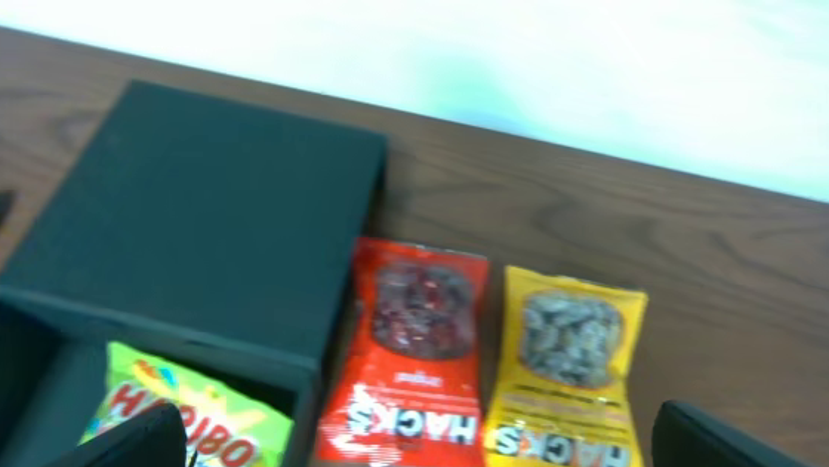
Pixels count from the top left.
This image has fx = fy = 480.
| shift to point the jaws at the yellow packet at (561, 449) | Right 10.3 cm; down 18.3 cm |
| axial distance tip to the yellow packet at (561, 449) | 17.6 cm |
